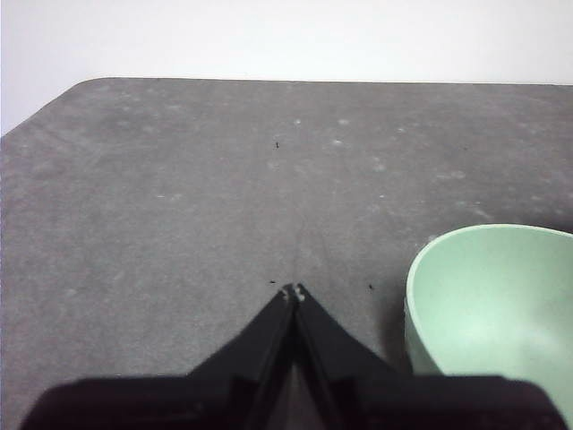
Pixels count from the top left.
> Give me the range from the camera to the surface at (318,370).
approx. 8.3 centimeters
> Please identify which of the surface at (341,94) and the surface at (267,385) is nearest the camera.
the surface at (267,385)
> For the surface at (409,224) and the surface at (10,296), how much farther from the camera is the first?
approx. 8.4 centimeters
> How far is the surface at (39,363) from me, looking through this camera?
approx. 24.7 centimeters
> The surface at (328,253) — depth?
approx. 33.9 centimeters
